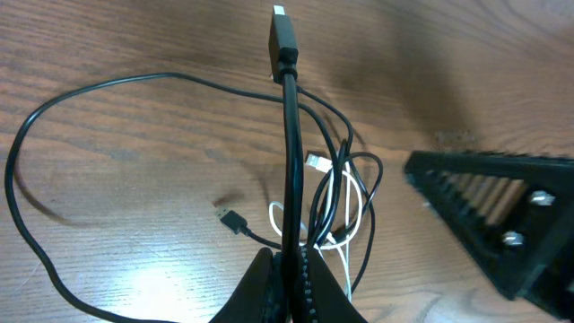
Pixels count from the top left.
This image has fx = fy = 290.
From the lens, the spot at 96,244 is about 24.3 centimeters away.
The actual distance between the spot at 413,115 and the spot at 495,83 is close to 18.9 centimeters.
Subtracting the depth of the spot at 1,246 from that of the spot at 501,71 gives 24.8 centimeters.
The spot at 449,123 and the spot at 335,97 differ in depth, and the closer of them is the spot at 335,97.
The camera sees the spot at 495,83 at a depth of 46.0 centimeters.
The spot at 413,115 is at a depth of 38.8 centimeters.
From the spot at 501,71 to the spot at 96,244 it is 59.5 centimeters.
